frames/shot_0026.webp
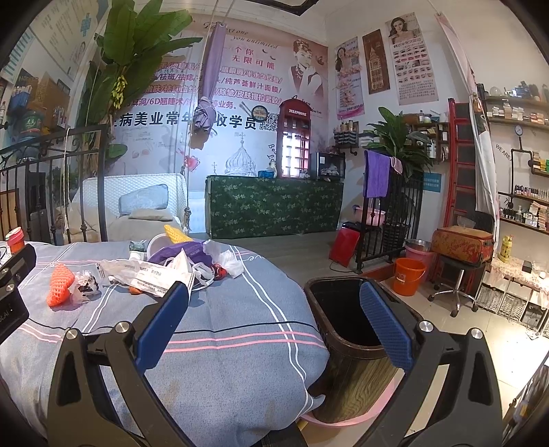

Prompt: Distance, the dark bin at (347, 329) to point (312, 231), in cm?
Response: about 239.0 cm

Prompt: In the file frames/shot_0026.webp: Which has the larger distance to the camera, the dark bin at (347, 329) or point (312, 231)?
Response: point (312, 231)

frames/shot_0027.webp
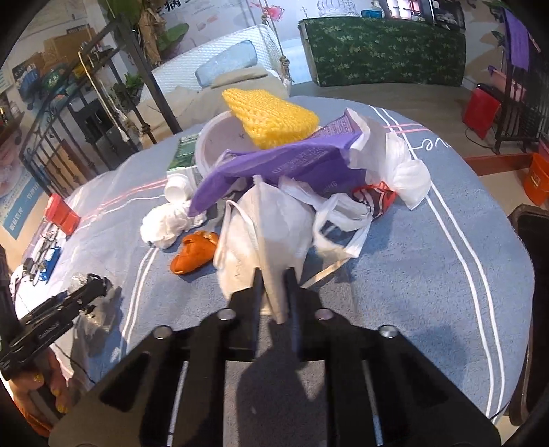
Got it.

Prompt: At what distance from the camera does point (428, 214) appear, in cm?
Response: about 15.2 cm

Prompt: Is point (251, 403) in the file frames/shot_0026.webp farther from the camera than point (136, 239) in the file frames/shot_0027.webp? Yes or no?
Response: no

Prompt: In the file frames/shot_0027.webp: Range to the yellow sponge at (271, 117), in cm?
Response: about 15.8 cm

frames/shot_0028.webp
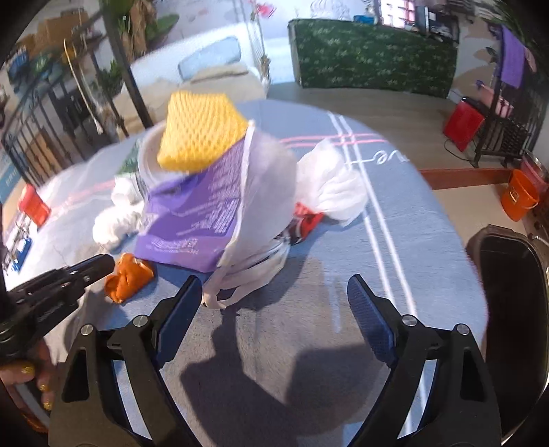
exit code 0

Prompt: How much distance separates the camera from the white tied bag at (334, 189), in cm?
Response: about 16.7 cm

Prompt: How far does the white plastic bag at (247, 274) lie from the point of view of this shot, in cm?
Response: about 14.1 cm

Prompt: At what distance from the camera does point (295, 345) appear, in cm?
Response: about 11.8 cm

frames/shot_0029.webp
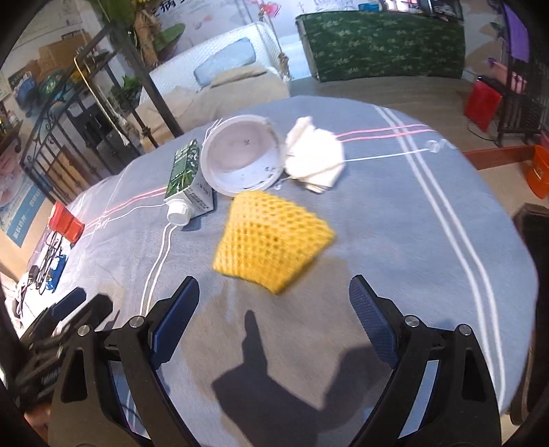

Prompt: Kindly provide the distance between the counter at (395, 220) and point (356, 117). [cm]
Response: about 18.1 cm

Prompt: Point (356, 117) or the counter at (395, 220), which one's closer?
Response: the counter at (395, 220)

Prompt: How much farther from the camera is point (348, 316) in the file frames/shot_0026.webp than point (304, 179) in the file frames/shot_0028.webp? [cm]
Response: 39.6 cm

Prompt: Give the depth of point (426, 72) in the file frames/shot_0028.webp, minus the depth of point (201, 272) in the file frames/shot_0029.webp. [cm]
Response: 117.8 cm

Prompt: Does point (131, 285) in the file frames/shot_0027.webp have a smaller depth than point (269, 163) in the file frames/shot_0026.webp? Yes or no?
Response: yes

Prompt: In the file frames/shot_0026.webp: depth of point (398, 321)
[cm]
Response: about 6.9 cm

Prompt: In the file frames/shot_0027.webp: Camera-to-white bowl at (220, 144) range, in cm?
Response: about 20.2 cm

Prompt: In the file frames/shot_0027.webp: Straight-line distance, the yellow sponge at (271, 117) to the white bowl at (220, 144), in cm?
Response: about 6.9 cm

